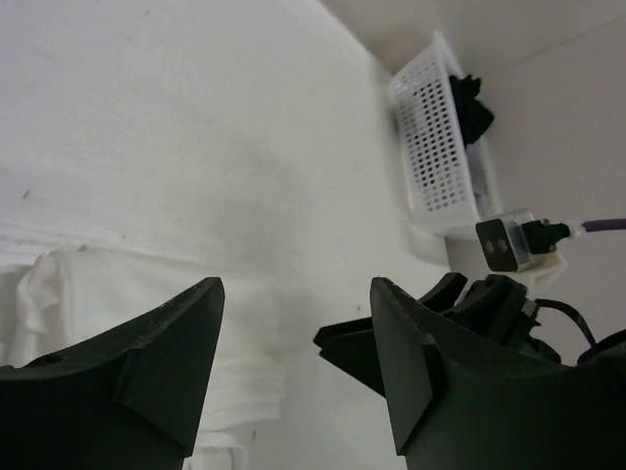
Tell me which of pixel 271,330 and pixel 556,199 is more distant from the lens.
Looks like pixel 556,199.
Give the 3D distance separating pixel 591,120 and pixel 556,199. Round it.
approx 15 cm
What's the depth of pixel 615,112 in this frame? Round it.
The camera is 70 cm from pixel 615,112.
